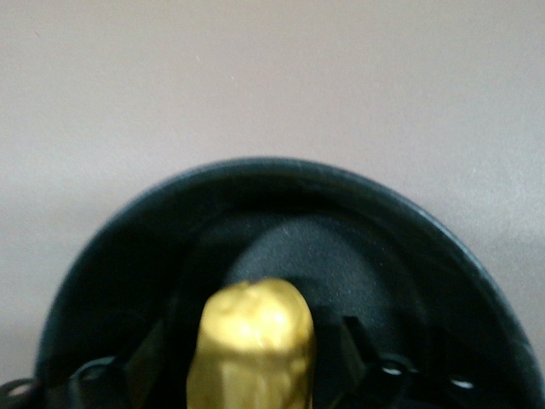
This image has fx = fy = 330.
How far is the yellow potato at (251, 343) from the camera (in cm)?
15.4
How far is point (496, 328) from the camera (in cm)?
9.7
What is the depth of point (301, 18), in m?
0.206
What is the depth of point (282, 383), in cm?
13.9
